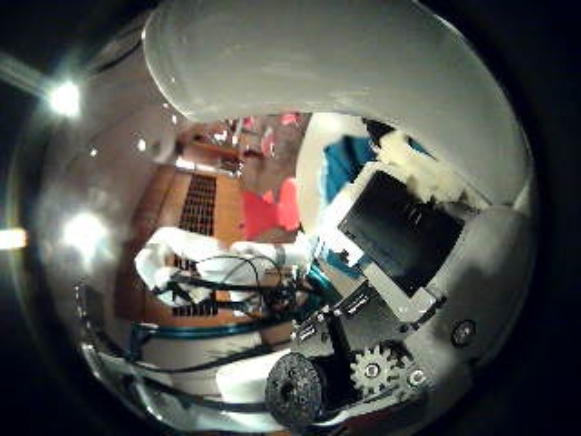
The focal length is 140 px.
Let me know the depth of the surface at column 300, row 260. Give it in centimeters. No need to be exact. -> 57 cm or so.
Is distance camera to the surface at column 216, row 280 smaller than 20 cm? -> no
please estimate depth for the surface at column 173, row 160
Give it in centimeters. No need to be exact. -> The depth is 373 cm.
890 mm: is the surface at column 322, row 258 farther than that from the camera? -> no
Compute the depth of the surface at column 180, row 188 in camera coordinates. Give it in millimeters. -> It's about 3326 mm away.
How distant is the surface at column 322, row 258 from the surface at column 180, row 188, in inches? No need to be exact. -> It comes to 174 in.
